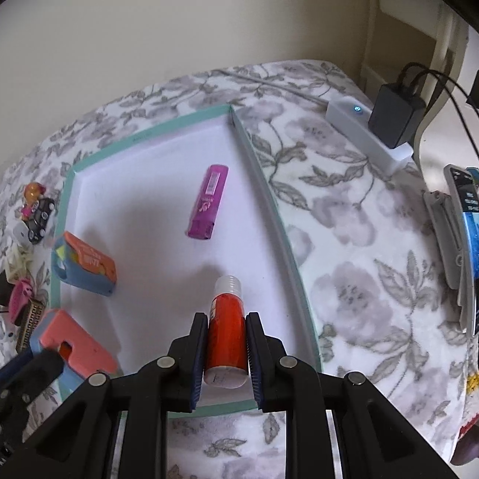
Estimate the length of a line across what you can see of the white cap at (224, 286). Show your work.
True span ≈ 1.6 cm
Endpoints: (214, 285), (241, 288)
Span in pixels = √((241 - 214)² + (288 - 285)²) = 27 px
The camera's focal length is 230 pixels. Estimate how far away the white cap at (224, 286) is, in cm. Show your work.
Depth = focal length × true span / span in pixels = 230 × 1.6 / 27 = 13.6 cm
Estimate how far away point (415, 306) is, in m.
0.148
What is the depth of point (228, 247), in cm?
19.4
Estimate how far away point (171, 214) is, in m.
0.215
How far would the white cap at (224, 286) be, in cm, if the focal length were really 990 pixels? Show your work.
Depth = focal length × true span / span in pixels = 990 × 1.6 / 27 = 58.7 cm
